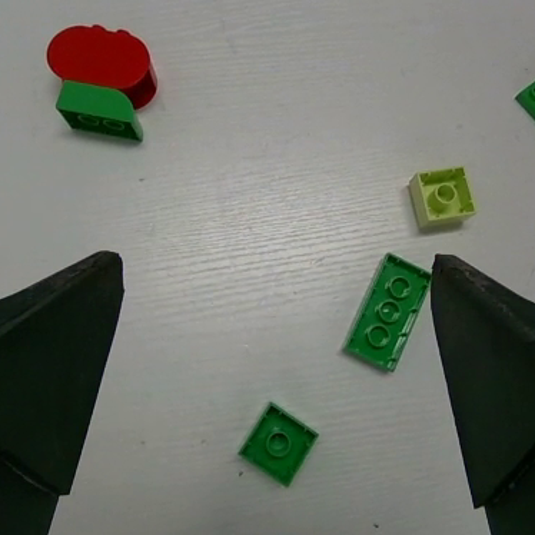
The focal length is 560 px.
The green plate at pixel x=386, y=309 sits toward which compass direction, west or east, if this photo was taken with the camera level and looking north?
east
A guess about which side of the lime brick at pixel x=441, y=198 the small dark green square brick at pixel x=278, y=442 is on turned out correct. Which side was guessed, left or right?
left
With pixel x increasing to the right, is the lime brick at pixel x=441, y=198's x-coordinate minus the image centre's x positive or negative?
positive
